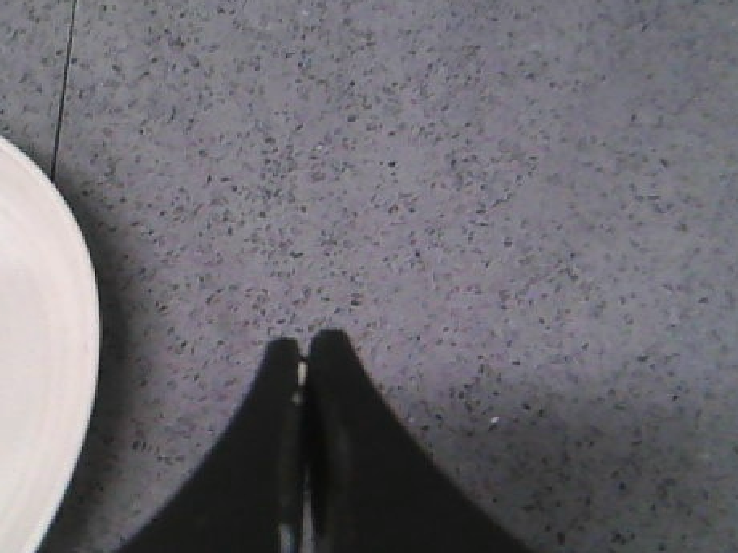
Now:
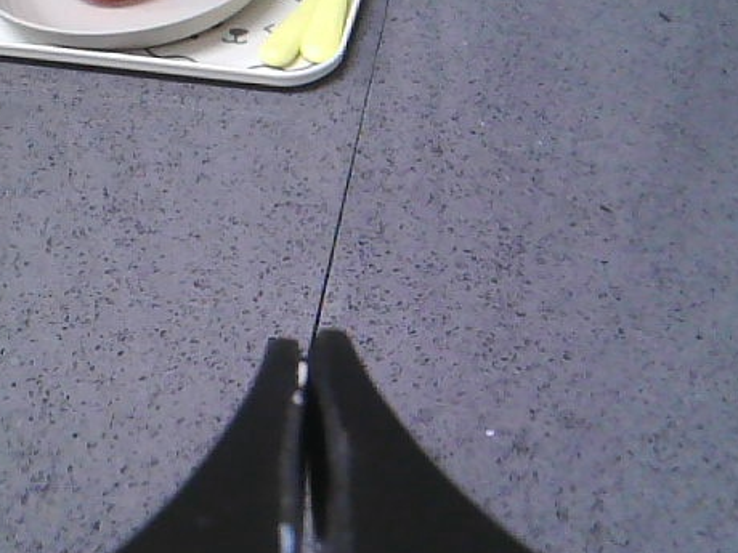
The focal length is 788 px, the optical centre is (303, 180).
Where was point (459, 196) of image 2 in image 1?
[210, 103]
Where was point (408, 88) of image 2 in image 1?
out of view
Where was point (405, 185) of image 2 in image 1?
[138, 99]
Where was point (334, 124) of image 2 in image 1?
[36, 25]
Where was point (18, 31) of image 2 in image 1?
out of view
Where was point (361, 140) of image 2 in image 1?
[76, 43]
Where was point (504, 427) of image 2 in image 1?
hidden
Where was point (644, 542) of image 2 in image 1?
hidden
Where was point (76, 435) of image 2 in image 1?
out of view
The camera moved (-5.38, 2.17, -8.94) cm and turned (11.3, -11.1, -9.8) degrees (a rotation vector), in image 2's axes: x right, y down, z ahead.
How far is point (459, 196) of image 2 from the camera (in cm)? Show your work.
Match in image 1: (210, 103)
Lens distortion: small
Without the rotation = (210, 103) rotated by (-11.3, 11.1, 9.8) degrees = (364, 257)
Parallax in x = 364 - 459 = -95 px
Pixels from centre = 364 - 303 = 61 px
Depth = (focal length * move right - pixels from centre * move ahead) / parallax = (788 * (-5.38) - 61 * (-8.94)) / (-95) = (-4239.44 - (-545.34)) / (-95) = -3694.1 / (-95) = 38.9 cm
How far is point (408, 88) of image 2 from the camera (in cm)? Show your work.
Match in image 1: out of view, so can't triangulate
Depth ≈ 45.0 cm
